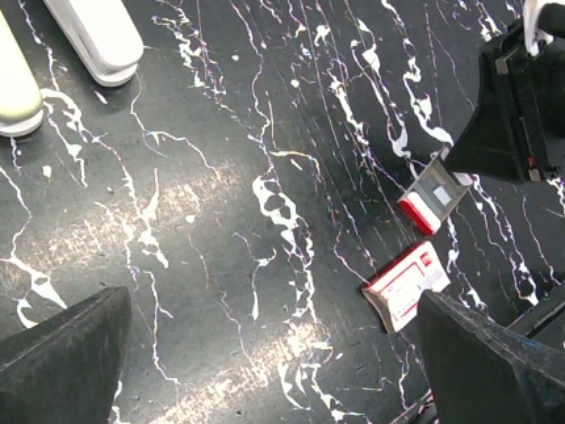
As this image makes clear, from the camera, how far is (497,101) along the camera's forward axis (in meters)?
0.345

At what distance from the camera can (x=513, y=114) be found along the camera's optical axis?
33.8 cm

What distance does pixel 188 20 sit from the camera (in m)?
0.371

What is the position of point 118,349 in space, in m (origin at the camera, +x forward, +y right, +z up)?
(0.140, -0.045, -0.038)

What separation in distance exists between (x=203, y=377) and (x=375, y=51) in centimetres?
29.4

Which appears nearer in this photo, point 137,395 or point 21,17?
point 137,395

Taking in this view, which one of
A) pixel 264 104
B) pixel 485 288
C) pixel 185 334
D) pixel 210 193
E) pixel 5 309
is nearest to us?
pixel 5 309

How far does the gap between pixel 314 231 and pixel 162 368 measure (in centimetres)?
14.2

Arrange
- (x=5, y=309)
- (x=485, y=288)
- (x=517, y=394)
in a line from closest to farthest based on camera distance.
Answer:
(x=517, y=394)
(x=5, y=309)
(x=485, y=288)

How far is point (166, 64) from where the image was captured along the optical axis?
35.5 centimetres

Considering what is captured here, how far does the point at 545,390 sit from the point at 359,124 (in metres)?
0.349

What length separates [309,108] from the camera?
0.397m

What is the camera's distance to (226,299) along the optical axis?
0.336m

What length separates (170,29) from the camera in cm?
36.3

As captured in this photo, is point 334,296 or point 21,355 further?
point 334,296

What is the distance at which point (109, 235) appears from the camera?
31.4 cm

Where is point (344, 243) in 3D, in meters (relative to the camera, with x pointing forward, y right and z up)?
(0.383, 0.046, -0.024)

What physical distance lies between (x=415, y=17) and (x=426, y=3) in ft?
0.074

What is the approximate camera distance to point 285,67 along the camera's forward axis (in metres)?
0.396

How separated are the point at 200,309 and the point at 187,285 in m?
0.017

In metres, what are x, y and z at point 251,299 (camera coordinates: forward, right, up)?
(0.343, -0.021, -0.059)

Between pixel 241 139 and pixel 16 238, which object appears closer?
pixel 16 238

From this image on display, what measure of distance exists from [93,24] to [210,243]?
0.487ft
